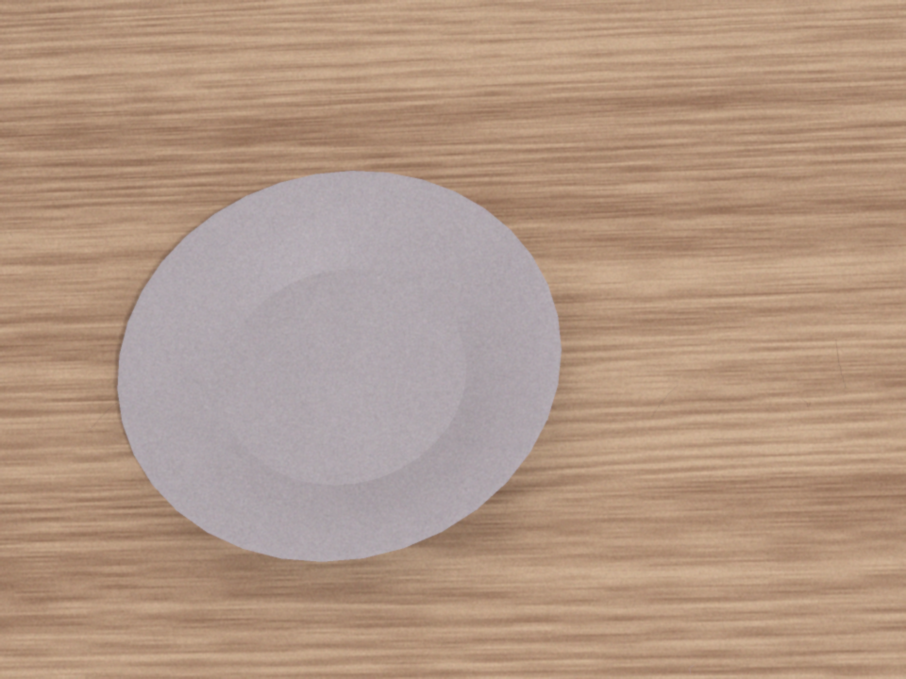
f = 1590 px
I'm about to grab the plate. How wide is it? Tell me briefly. The breadth of the plate is about 16.9 centimetres.
